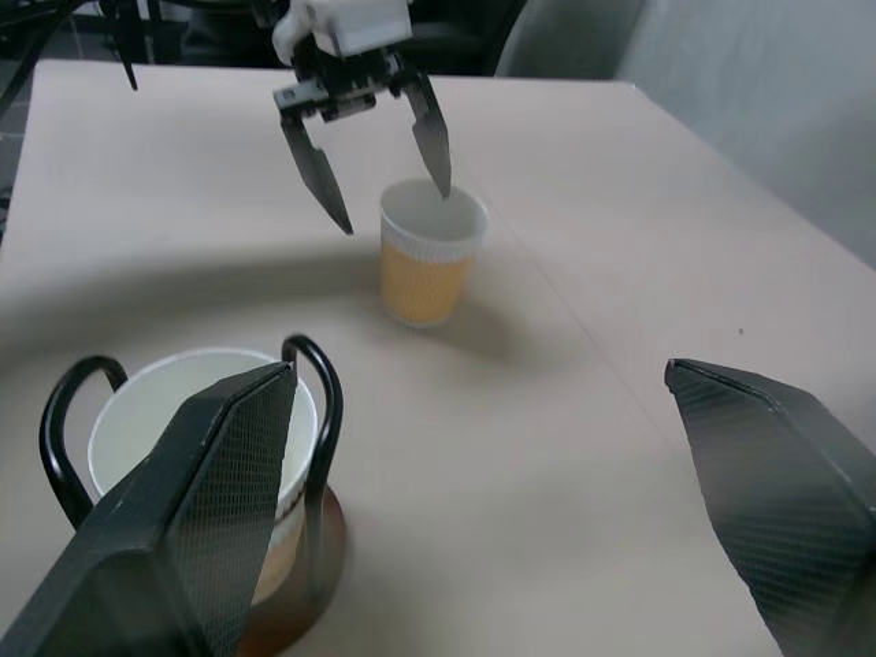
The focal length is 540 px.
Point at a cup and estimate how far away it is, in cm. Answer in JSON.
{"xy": [412, 270], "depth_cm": 35.7}
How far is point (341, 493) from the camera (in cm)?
30.2
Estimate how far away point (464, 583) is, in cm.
28.0
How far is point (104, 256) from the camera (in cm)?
39.9
